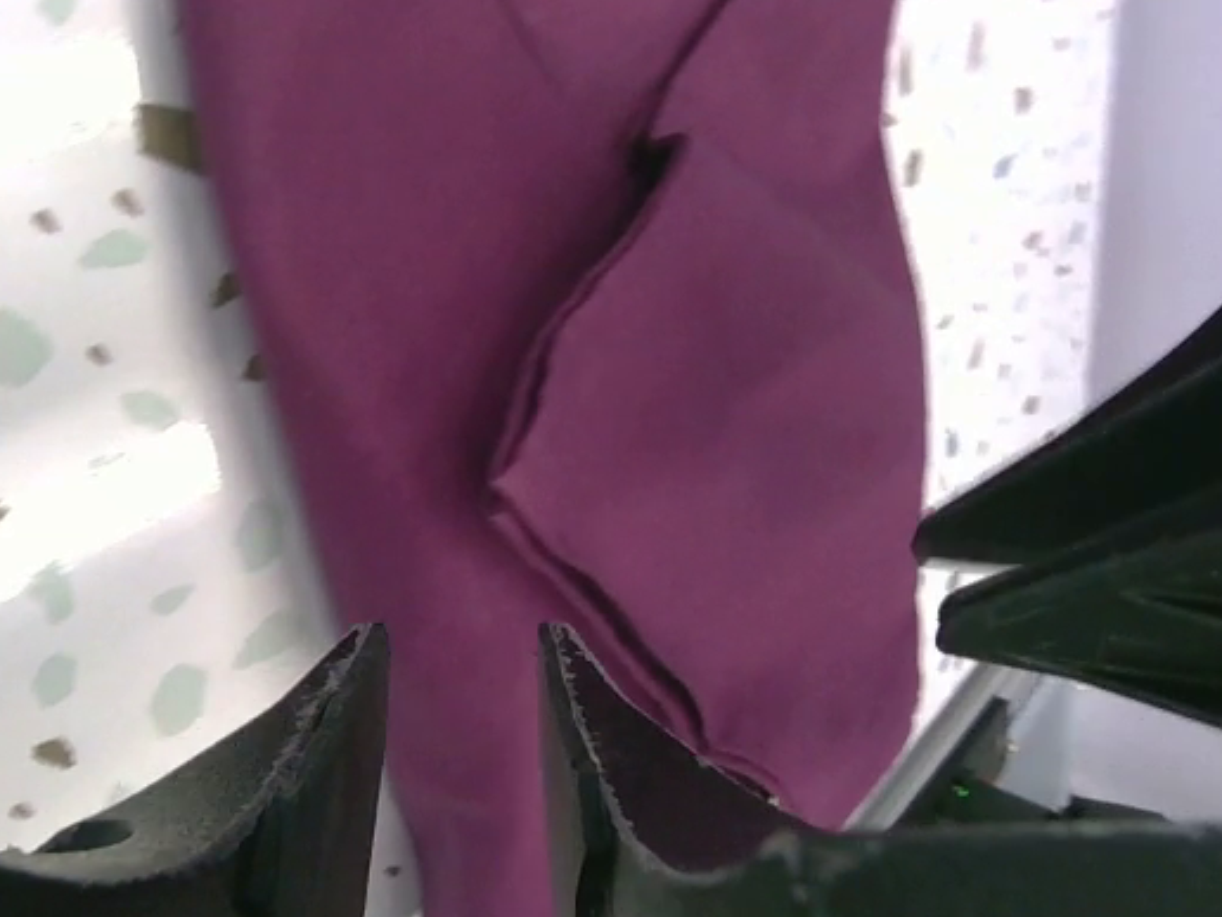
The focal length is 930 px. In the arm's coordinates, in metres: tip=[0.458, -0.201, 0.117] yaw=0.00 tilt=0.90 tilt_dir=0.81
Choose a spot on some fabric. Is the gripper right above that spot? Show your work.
Fabric: pixel (550, 176)
Going straight down, the gripper lands at: (199, 502)
Error right in the picture ≈ 0.107 m
Error up in the picture ≈ 0.080 m
Picture right, in the arm's axes = (cos(yaw), sin(yaw)) = (cos(0.00), sin(0.00)) = (1.000, 0.000)
Picture up, in the arm's axes = (-sin(yaw), cos(yaw)) = (0.000, 1.000)
Move = error right * picture right + error up * picture up = 0.107 * (1.000, 0.000) + 0.080 * (0.000, 1.000) = (0.107, 0.080) m
Goal = tip + move = (0.458, -0.201) + (0.107, 0.080) = (0.565, -0.121) m
Length of the move = sqrt(0.107^2 + 0.080^2) = 0.134 m
Lined up (within 0.02 m)? 0.134 >= 0.02, so no
